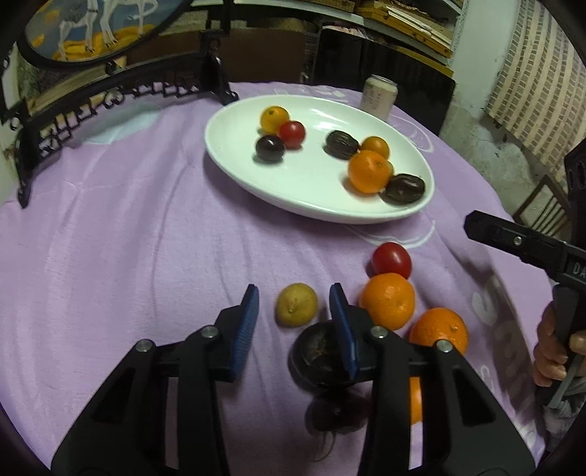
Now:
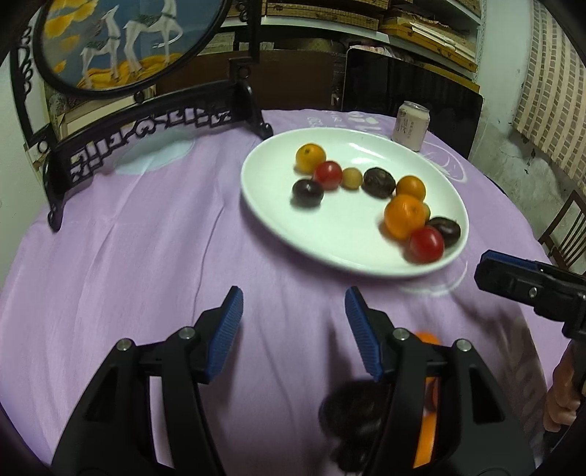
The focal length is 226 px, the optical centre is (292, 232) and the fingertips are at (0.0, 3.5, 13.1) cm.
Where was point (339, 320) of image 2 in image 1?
[303, 267]
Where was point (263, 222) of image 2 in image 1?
[227, 172]
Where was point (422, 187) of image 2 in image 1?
[386, 147]
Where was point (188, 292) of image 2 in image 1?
[149, 242]
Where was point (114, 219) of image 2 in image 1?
[81, 185]
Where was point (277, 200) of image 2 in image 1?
[241, 156]
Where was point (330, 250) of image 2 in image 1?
[292, 196]
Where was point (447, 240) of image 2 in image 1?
[411, 193]
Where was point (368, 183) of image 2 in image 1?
[332, 144]
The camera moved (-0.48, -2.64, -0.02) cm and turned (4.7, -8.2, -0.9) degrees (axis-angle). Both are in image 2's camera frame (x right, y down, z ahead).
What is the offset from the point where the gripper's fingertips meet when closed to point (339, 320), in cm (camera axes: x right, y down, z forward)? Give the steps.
Match in image 1: (303, 267)
Lens distortion: too large to triangulate
Depth: about 15.1 cm
Right of the camera: about 3.4 cm
Down from the camera: about 6.3 cm
Offset = (right, down, depth) - fingertips = (3.4, 6.3, 15.1) - (0.0, 3.5, 13.1) = (3.4, 2.8, 2.0) cm
Would closing now pinch that exact spot? no
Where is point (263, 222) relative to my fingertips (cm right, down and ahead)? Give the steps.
Match in image 1: (227, 172)
Lens distortion: too large to triangulate
Depth: about 16.7 cm
Right of the camera = (x - centre x) * depth / focal length = (263 - 292) * 16.7 / 226 = -2.1 cm
Down from the camera = (y - centre y) * depth / focal length = (222 - 232) * 16.7 / 226 = -0.7 cm
Offset = (right, down, depth) - fingertips = (-2.1, -0.7, 16.7) - (0.0, 3.5, 13.1) = (-2.1, -4.2, 3.6) cm
Would closing now pinch that exact spot? no
